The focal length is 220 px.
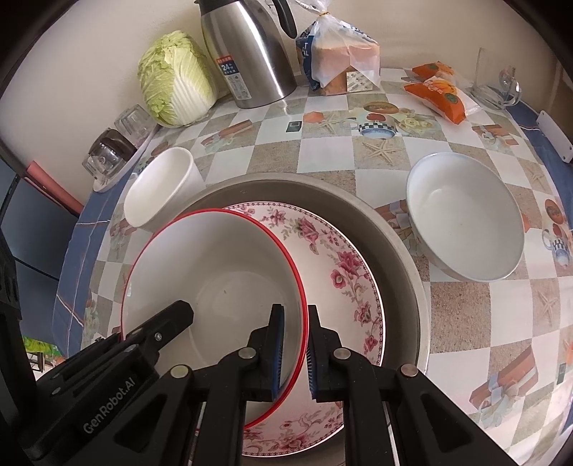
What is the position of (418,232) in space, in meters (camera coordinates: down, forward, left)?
(-0.013, 0.124, -0.082)

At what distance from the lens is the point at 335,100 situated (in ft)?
0.921

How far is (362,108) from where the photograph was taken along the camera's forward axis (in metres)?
0.259

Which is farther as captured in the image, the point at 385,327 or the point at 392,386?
the point at 385,327

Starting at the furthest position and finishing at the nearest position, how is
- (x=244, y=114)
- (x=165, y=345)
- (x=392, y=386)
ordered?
1. (x=244, y=114)
2. (x=165, y=345)
3. (x=392, y=386)

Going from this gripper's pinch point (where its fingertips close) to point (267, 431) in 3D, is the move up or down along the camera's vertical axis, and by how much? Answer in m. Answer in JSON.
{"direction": "down", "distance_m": 0.081}

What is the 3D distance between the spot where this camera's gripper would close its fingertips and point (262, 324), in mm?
27

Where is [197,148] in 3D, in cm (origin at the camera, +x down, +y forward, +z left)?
(-17.8, 32.1, 16.0)

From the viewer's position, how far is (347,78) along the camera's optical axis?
0.823 feet

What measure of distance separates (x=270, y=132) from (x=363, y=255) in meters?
0.244

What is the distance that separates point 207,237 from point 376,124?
25.5cm

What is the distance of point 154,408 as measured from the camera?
0.161 feet

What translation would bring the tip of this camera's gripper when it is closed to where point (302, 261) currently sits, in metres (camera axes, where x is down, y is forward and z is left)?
(-0.030, 0.029, -0.007)

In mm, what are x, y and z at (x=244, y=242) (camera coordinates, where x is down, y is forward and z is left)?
(-6, 129, 28)

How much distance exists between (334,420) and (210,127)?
44.6 centimetres

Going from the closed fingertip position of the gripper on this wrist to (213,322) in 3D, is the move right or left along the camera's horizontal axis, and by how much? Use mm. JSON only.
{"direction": "left", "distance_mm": 58}

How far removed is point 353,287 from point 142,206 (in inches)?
10.84

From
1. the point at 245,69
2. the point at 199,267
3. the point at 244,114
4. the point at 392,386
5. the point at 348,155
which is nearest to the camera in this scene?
the point at 392,386

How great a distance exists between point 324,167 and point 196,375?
22.9 cm

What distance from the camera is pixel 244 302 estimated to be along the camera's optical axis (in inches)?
5.92

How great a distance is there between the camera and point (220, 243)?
13.5 cm

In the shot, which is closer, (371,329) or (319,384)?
(319,384)

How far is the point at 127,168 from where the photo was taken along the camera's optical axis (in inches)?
15.18

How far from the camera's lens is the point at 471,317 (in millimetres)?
135

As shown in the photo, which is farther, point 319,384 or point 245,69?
point 245,69

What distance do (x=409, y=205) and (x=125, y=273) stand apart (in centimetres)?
35.5

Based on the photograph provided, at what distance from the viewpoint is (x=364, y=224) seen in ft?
0.430
